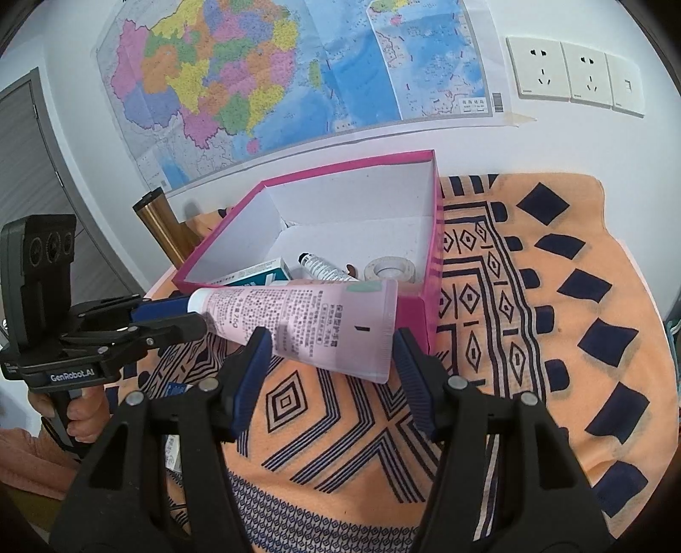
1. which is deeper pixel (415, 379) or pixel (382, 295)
Pixel (382, 295)
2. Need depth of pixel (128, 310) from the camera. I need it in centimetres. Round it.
16 cm
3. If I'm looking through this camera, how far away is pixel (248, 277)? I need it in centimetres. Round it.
29 cm
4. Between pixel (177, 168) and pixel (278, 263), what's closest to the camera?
Pixel (278, 263)
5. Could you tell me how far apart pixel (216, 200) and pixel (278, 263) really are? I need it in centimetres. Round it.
39 cm
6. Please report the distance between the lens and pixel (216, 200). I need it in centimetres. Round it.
58 cm
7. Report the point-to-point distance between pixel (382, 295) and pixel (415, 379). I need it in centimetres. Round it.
5 cm
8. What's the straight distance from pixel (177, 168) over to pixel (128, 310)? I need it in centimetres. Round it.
53 cm
